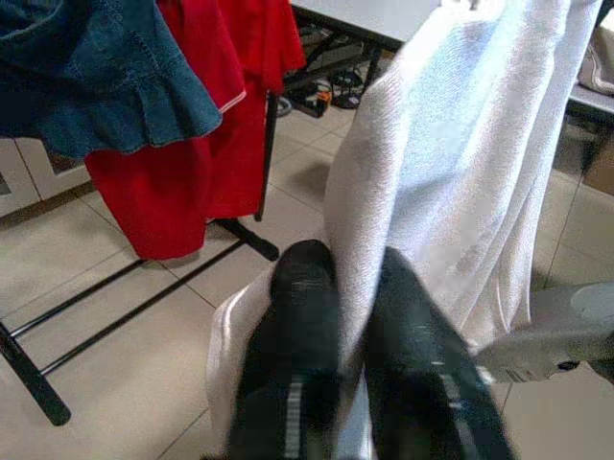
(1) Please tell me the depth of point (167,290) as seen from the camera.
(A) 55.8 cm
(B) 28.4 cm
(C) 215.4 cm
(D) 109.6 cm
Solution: D
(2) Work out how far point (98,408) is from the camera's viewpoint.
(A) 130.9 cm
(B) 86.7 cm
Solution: B
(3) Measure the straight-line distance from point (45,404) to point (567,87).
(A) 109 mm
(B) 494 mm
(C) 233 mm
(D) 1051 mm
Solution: D
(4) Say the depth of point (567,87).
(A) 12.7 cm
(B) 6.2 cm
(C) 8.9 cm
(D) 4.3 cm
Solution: A
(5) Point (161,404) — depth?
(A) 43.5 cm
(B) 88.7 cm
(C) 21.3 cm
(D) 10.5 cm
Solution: B
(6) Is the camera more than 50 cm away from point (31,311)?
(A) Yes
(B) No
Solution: A
